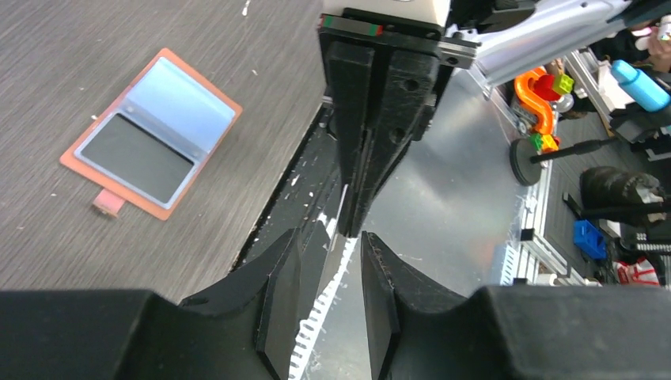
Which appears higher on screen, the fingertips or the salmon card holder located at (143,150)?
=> the salmon card holder located at (143,150)
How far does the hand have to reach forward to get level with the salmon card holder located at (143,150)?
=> 16.7 centimetres
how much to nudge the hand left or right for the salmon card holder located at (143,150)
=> 18.7 centimetres to the left
